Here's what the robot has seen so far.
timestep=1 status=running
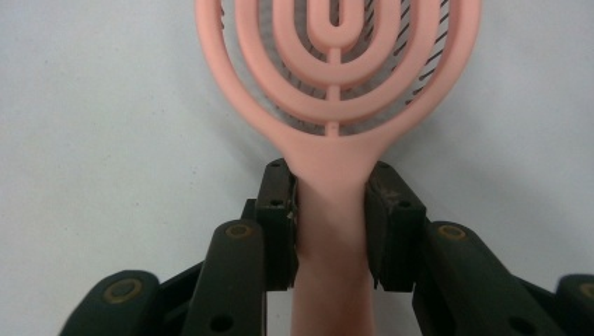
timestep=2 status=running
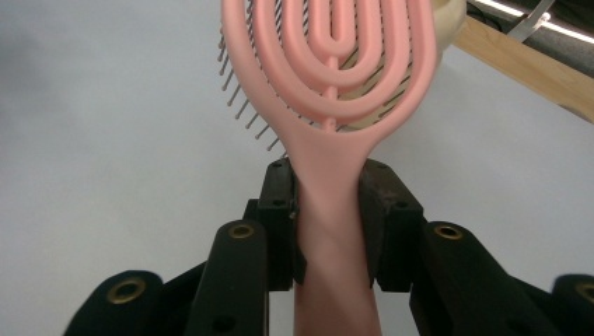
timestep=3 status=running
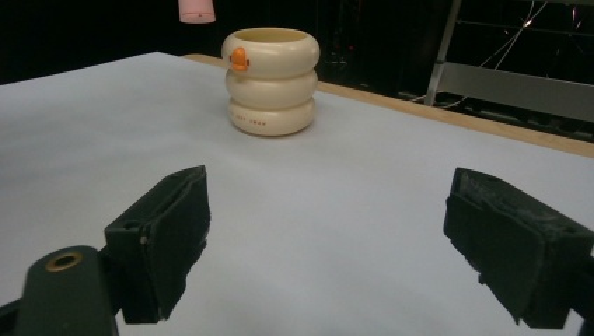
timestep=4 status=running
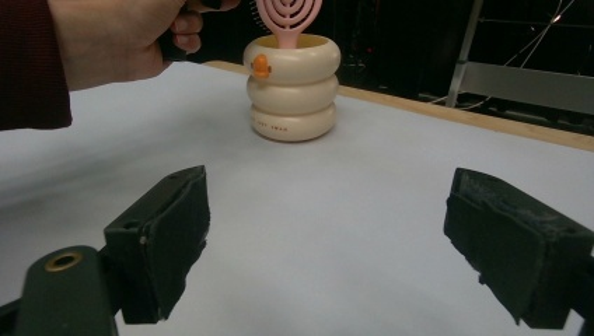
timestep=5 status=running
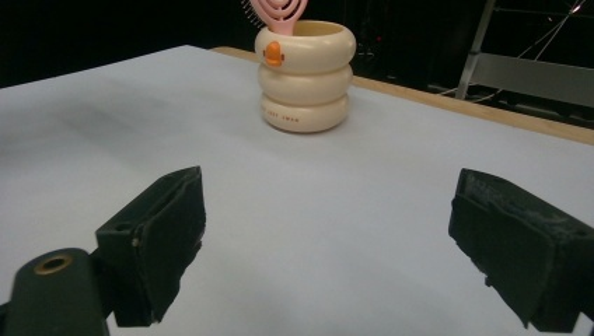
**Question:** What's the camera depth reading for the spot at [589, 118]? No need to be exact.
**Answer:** Approx. 64 in

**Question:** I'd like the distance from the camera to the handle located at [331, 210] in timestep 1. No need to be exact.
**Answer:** Approx. 3 in

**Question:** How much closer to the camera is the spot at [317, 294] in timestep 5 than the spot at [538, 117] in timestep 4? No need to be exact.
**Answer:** 62 in

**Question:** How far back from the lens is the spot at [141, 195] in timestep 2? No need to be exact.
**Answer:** Approx. 8 in

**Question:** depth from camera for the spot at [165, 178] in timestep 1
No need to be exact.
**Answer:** Approx. 4 in

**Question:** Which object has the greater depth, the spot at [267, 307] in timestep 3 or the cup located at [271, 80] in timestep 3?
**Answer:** The cup located at [271, 80] in timestep 3

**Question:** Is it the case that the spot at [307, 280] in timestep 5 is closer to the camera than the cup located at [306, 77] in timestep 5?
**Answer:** Yes

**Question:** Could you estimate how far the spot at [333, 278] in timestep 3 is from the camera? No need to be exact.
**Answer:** Approx. 8 in

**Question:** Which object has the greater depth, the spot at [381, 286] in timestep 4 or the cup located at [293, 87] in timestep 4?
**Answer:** The cup located at [293, 87] in timestep 4

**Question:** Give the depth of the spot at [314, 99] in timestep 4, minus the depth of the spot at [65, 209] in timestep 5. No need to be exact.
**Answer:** 3 in

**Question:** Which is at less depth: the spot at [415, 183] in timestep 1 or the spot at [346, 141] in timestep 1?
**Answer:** The spot at [346, 141] in timestep 1

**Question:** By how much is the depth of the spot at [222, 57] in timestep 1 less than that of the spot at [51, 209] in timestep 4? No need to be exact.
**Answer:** 7 in

